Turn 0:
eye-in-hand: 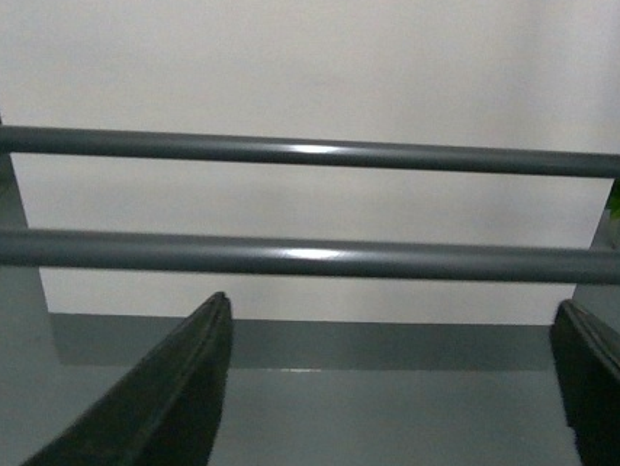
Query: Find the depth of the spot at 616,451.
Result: 3.2 inches.
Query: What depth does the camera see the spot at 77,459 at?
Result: 2.6 inches.
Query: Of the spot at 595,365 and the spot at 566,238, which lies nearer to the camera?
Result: The spot at 595,365.
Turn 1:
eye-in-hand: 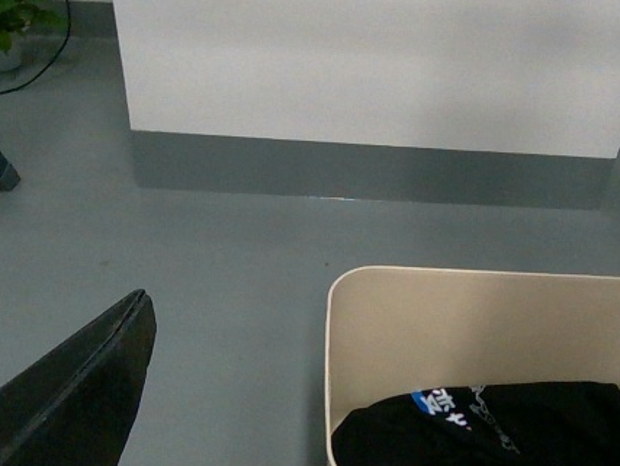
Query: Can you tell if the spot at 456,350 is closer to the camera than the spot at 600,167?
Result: Yes.
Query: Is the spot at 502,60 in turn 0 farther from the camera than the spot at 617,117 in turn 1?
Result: No.
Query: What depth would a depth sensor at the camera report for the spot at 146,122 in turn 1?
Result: 40.9 inches.
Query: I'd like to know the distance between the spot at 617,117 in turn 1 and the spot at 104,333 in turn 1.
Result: 42.3 inches.
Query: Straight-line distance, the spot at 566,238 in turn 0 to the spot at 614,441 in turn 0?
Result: 33.1 inches.
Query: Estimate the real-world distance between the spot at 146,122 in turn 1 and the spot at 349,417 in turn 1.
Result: 25.9 inches.
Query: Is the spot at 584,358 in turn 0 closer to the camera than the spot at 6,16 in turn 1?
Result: Yes.
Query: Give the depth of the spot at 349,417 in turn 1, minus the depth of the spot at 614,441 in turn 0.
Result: 21.7 inches.
